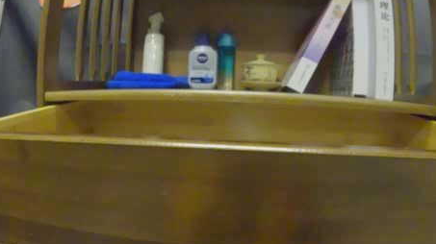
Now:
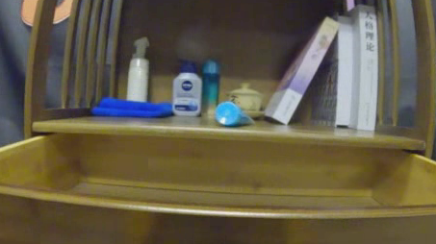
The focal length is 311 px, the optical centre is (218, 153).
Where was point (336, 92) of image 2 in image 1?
[352, 62]
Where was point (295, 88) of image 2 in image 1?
[310, 57]
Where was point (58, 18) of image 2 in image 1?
[71, 2]
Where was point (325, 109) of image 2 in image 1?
[342, 80]
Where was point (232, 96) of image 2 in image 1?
[247, 67]
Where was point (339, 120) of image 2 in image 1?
[356, 90]
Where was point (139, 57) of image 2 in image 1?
[153, 32]
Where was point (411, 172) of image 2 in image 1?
[430, 139]
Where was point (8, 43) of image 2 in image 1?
[26, 28]
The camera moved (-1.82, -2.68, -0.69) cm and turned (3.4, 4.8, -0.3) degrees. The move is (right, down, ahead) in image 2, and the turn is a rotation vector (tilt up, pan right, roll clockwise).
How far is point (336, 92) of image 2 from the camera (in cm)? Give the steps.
Same point in image 1: (352, 62)
Lens distortion: too large to triangulate
Depth by eye: about 54.0 cm
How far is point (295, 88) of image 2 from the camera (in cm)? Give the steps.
Same point in image 1: (310, 57)
Lens distortion: too large to triangulate
Depth by eye: about 51.7 cm
